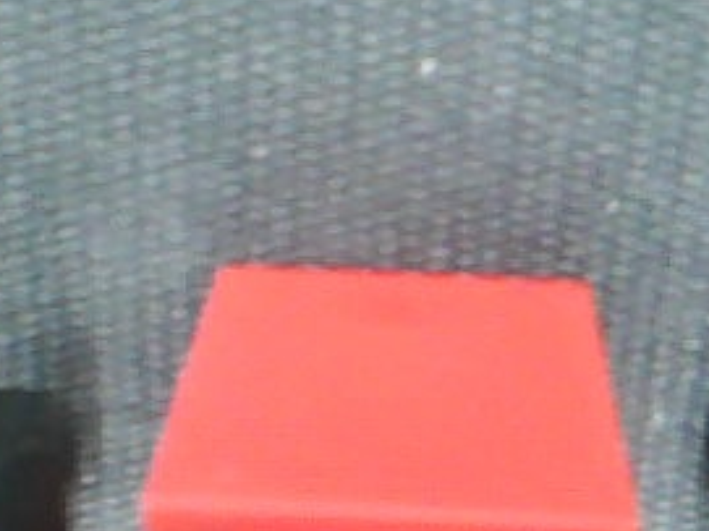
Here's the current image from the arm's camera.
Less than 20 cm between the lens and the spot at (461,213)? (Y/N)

Y

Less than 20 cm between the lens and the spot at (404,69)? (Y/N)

Y

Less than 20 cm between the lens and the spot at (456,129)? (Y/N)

Y

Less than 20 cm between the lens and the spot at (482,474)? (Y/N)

Y

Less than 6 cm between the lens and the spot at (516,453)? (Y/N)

N

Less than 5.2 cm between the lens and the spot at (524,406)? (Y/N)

N

